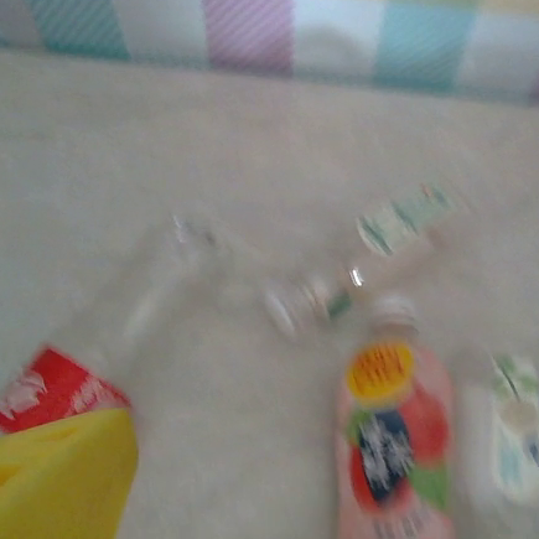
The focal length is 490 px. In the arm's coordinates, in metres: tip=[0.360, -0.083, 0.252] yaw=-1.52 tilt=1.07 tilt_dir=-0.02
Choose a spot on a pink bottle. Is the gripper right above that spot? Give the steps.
Pink bottle: pixel (388, 447)
Going straight down, the gripper lands at: (291, 537)
Gap right in the picture ≈ 0.047 m
Gap up in the picture ≈ 0.037 m
Picture right, in the arm's axes = (cos(yaw), sin(yaw)) = (cos(-1.52), sin(-1.52)) = (0.051, -0.999)
Picture up, in the arm's axes = (-sin(yaw), cos(yaw)) = (0.999, 0.051)
Move = gap right × picture right + gap up × picture up = 0.047 × (0.051, -0.999) + 0.037 × (0.999, 0.051) = (0.039, -0.045) m
New position = tip + move = (0.360, -0.083) + (0.039, -0.045) = (0.399, -0.128) m
Distance to move = √(0.039² + (-0.045)²) = 0.060 m
Lined up (within 0.02 m)? 0.060 ≥ 0.02, so no
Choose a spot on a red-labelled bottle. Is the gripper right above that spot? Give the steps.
Red-labelled bottle: pixel (47, 392)
Going straight down, the gripper lands at: (291, 537)
Gap right in the picture ≈ -0.133 m
Gap up in the picture ≈ 0.060 m
Picture right, in the arm's axes = (cos(yaw), sin(yaw)) = (cos(-1.52), sin(-1.52)) = (0.051, -0.999)
Picture up, in the arm's axes = (-sin(yaw), cos(yaw)) = (0.999, 0.051)
Move = gap right × picture right + gap up × picture up = -0.133 × (0.051, -0.999) + 0.060 × (0.999, 0.051) = (0.053, 0.136) m
New position = tip + move = (0.360, -0.083) + (0.053, 0.136) = (0.413, 0.053) m
Distance to move = √(0.053² + 0.136²) = 0.146 m
Lined up (within 0.02 m)? 0.146 ≥ 0.02, so no
